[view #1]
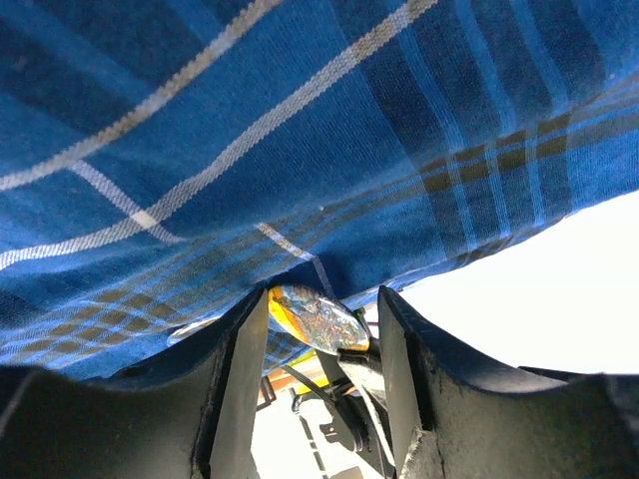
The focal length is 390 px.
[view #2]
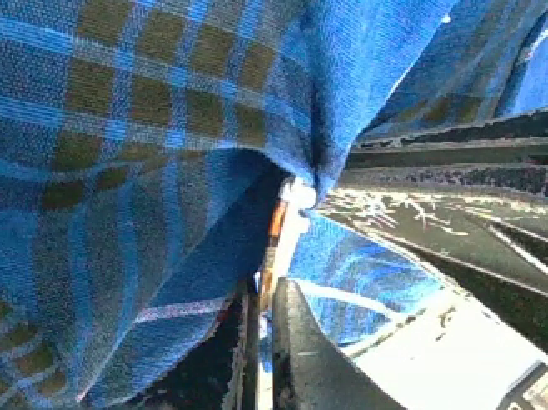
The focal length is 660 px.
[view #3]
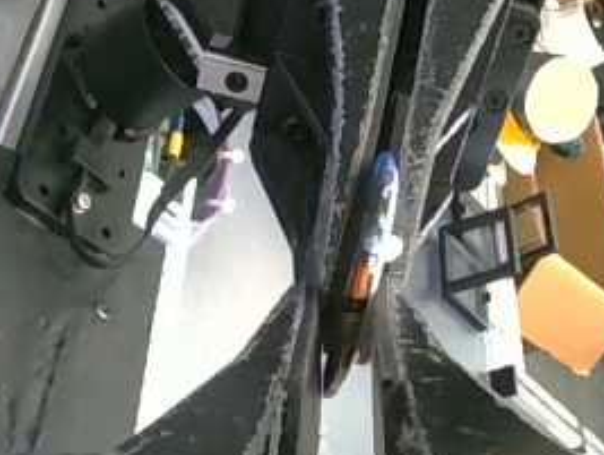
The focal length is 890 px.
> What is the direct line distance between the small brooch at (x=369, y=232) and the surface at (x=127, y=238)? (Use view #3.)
33.2 cm
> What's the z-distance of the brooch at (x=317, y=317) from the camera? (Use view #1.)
14.6 cm
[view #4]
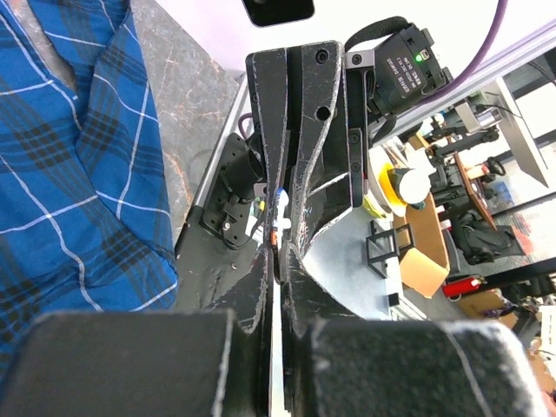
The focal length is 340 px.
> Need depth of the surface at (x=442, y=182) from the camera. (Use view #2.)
13.3 cm
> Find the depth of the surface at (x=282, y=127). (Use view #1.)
6.6 cm
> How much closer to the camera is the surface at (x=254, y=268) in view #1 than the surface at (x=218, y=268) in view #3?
40.6 cm
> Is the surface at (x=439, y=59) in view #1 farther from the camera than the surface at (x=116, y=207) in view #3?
no
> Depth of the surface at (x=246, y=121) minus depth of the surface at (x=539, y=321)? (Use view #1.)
-48.1 cm
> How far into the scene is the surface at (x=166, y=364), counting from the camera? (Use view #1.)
7.2 cm
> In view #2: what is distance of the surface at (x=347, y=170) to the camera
14.2 cm
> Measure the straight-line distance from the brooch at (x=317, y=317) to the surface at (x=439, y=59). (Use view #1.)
10.2 cm
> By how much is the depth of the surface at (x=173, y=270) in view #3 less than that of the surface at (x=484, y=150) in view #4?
338.2 cm
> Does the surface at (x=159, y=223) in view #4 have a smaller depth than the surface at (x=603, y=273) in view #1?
yes
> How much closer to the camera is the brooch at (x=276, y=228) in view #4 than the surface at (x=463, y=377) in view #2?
29.9 cm
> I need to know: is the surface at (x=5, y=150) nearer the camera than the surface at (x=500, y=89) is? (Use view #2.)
yes
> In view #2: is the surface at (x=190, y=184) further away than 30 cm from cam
no
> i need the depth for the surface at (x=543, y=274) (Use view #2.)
14.4 cm
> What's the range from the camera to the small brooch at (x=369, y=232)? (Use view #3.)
15.0 cm
